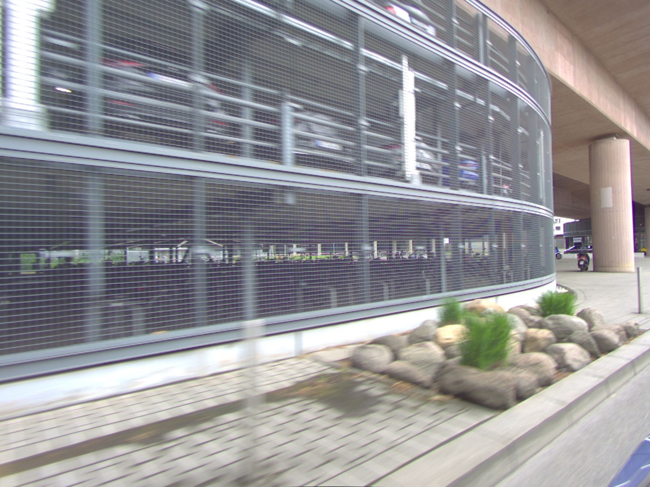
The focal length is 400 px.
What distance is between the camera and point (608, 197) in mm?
22560

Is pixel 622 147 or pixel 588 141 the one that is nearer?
pixel 622 147

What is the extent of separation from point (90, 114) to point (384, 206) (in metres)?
5.41

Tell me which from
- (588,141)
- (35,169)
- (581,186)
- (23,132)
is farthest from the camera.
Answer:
(581,186)

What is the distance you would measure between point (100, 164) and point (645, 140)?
31.4m

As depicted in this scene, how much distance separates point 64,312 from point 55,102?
8.84m

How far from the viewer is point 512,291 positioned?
343 inches

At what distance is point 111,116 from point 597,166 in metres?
26.4

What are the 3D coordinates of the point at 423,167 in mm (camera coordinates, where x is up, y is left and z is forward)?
(1313, -1766, 7142)

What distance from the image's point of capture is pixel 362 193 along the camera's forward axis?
5.91m

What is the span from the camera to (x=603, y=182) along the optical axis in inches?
896

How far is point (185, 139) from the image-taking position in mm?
5160

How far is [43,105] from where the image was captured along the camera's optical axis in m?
3.48

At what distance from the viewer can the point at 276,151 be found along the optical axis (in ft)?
15.9

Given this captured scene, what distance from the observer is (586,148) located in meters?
26.5

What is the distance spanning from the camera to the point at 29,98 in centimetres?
354

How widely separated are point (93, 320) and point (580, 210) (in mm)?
82416

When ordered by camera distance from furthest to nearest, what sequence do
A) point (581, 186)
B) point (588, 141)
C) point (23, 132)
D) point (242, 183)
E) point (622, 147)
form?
point (581, 186)
point (588, 141)
point (622, 147)
point (242, 183)
point (23, 132)

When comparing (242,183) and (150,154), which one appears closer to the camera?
(150,154)

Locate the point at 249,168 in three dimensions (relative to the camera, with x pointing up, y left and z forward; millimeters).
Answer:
(848, 882, 4718)

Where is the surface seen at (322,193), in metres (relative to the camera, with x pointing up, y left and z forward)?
(0.69, 0.03, 5.72)

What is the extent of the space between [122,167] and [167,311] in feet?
24.2
